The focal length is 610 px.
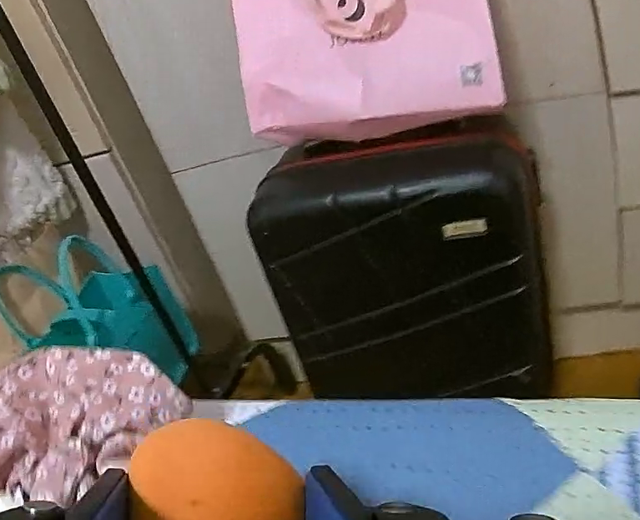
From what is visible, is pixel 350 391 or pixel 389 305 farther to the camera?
pixel 350 391

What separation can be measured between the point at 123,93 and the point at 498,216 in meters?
0.804

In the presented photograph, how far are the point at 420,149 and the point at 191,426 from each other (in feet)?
2.082

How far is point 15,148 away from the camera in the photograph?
3.614ft

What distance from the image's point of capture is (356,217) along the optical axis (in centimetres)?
72.9

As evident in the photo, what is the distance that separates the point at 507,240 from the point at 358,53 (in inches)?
10.83

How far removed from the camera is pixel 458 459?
0.219m

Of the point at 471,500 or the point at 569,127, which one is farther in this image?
the point at 569,127

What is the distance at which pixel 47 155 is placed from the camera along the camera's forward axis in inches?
47.21

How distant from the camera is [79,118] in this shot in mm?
1115

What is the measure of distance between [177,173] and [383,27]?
0.466m

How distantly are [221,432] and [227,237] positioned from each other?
0.939 metres

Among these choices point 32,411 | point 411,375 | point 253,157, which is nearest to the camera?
point 32,411

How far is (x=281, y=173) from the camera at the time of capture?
0.805m

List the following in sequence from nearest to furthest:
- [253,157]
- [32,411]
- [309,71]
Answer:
[32,411] → [309,71] → [253,157]

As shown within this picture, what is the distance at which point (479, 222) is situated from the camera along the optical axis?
0.692m

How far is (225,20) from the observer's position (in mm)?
845

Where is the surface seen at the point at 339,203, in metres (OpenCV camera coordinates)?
(0.023, -0.067, 0.734)

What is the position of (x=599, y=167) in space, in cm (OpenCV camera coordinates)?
(42.1, -14.7, 86.3)

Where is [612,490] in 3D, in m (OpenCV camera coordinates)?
(0.104, 0.075, 0.189)

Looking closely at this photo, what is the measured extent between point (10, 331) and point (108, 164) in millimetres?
375

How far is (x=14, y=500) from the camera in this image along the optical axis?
0.680ft

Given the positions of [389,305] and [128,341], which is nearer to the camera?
[389,305]
